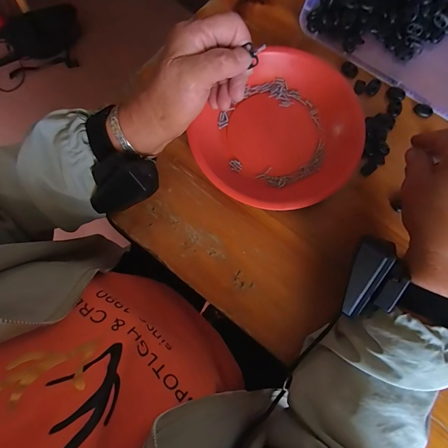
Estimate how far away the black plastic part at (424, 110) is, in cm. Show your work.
Endpoints: (413, 110), (433, 110)
Actual span ≈ 2.5 cm
Span in pixels = 433 - 413 = 20 px
Focal length ≈ 300 px
Depth = focal length · actual span / span in pixels = 300 · 2.5 / 20 = 37.5 cm
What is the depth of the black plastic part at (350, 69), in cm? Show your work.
Endpoints: (342, 64), (356, 75)
Actual span ≈ 2.3 cm
Span in pixels = √((356 - 342)² + (75 - 64)²) = 18 px
Depth = focal length · actual span / span in pixels = 300 · 2.3 / 18 = 38.3 cm
